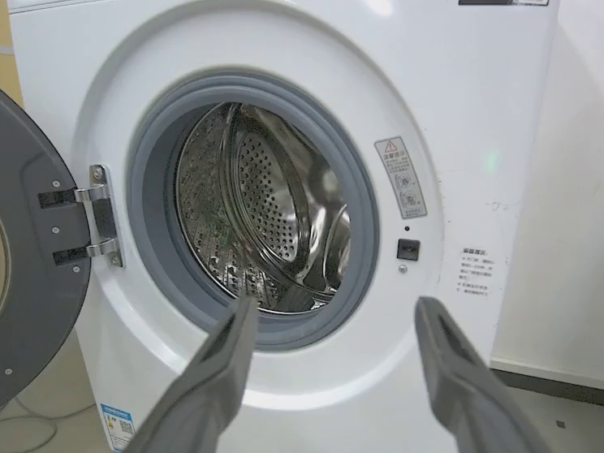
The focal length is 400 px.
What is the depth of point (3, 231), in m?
0.446
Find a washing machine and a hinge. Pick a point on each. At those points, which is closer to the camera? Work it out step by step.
Washing machine: pixel (267, 148), depth ≈ 83.0 cm
Hinge: pixel (93, 195), depth ≈ 51.0 cm
Compare the depths: 51.0 < 83.0
Closer to the camera: hinge
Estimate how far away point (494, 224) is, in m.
0.359
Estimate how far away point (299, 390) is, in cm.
53.4
